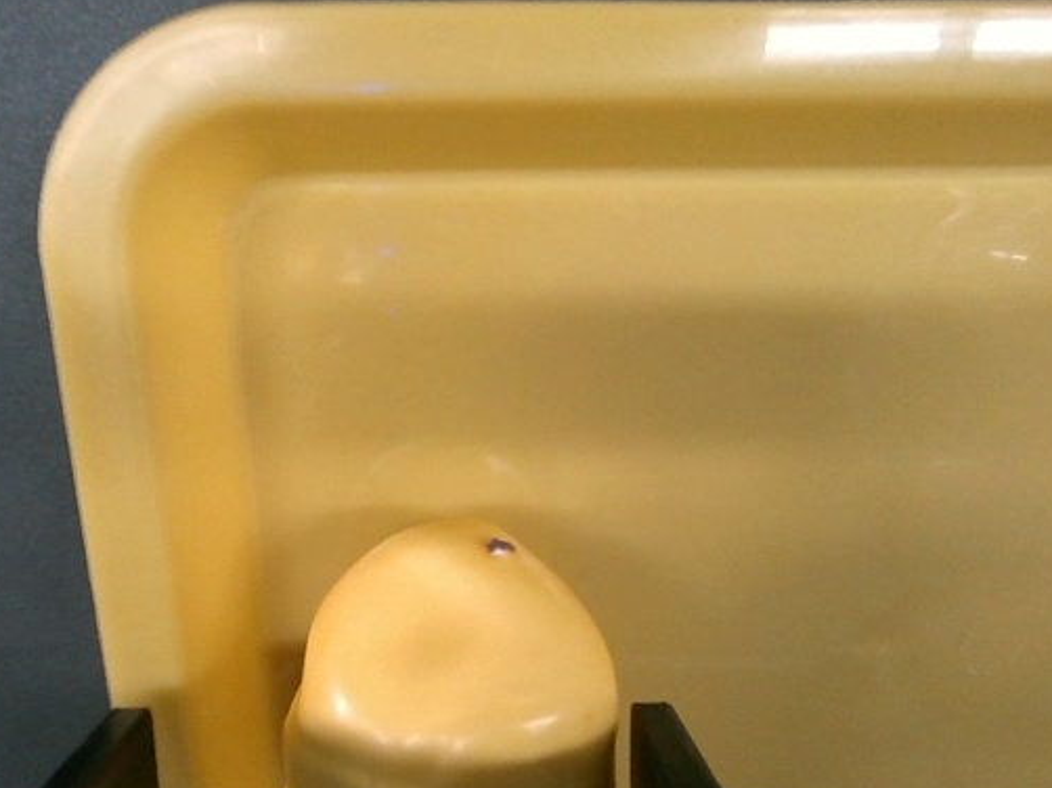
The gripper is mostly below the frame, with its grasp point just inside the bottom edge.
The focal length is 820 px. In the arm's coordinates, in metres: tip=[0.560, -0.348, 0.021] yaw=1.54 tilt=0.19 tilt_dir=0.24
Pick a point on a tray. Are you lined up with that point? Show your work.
Tray: at (713, 296)
Going straight down, the gripper lands at: (395, 758)
Offset right in the picture: about 0.066 m
Offset up in the picture: about 0.089 m
Picture right, in the arm's axes = (cos(yaw), sin(yaw)) = (cos(1.54), sin(1.54)) = (0.031, 1.000)
Picture up, in the arm's axes = (-sin(yaw), cos(yaw)) = (-1.000, 0.031)
Move = offset right * picture right + offset up * picture up = 0.066 * (0.031, 1.000) + 0.089 * (-1.000, 0.031) = (-0.087, 0.069) m
New position = tip + move = (0.560, -0.348) + (-0.087, 0.069) = (0.473, -0.279) m
Distance to move = sqrt((-0.087)^2 + 0.069^2) = 0.111 m
Lined up (within 0.02 m)? 0.111 >= 0.02, so no
